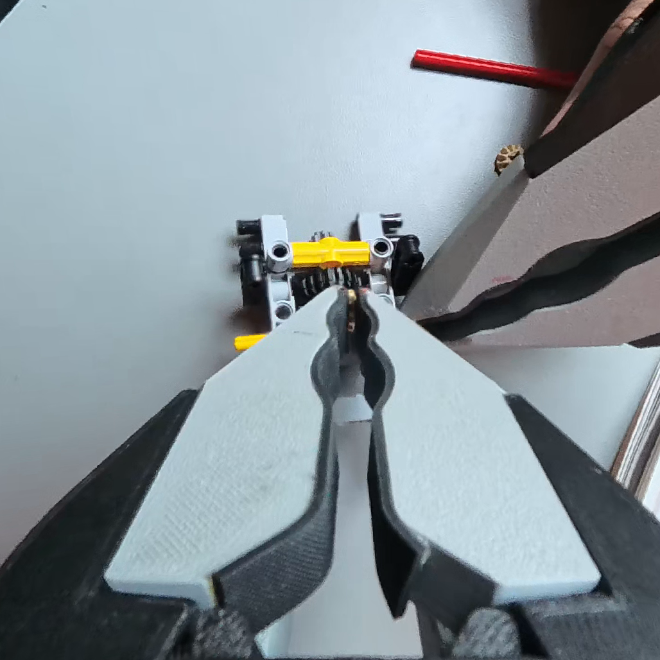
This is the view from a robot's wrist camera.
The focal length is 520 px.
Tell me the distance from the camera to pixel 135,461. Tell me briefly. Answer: Roughly 8.2 cm.
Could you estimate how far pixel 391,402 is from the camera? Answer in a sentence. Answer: I'd estimate 9.3 cm.
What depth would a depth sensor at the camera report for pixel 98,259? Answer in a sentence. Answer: The camera is 17.6 cm from pixel 98,259.
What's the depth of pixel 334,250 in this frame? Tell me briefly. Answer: About 16.6 cm.
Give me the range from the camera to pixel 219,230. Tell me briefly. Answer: About 18.0 cm.
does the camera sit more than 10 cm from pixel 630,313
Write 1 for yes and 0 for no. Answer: 1
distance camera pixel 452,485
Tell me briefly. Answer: Depth: 7.6 cm.
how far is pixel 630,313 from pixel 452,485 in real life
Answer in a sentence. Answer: The distance is about 9.3 cm.
